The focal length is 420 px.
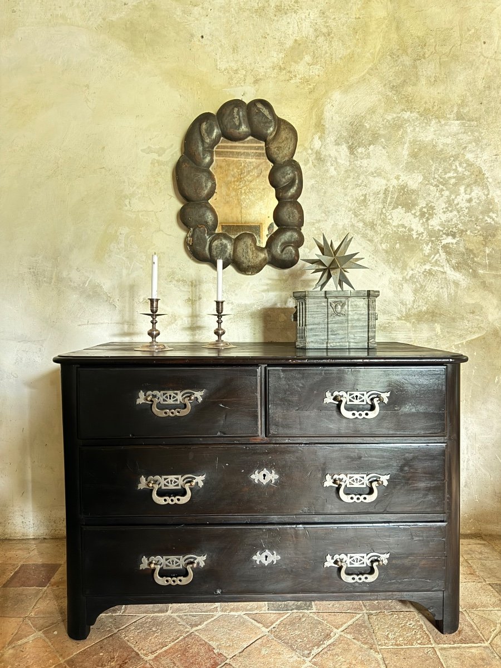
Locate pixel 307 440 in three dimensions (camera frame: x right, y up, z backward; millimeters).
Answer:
(220, -409, -1612)

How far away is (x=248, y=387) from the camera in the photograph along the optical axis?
63.0 inches

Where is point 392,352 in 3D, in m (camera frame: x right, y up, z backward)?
(0.58, -0.07, -1.72)

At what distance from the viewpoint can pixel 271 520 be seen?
5.31 feet

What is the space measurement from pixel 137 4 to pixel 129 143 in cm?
77

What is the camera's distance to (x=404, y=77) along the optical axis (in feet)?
7.78

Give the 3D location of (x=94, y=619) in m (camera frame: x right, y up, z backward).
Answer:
(-0.61, -1.11, -1.63)

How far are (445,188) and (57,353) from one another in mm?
2407

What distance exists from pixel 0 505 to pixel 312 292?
2140 mm

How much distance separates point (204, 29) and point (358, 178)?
1.19 m

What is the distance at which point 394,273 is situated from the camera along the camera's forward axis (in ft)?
7.85

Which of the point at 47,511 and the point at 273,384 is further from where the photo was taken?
the point at 47,511

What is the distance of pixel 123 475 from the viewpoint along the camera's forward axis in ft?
5.25

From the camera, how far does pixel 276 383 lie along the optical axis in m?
1.60

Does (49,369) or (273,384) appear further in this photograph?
(49,369)

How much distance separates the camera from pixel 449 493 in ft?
5.29

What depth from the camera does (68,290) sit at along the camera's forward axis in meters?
2.38

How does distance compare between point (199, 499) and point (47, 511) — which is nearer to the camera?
point (199, 499)

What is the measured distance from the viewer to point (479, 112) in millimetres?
2379

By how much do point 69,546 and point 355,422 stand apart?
1200 mm

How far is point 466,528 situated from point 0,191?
10.8ft
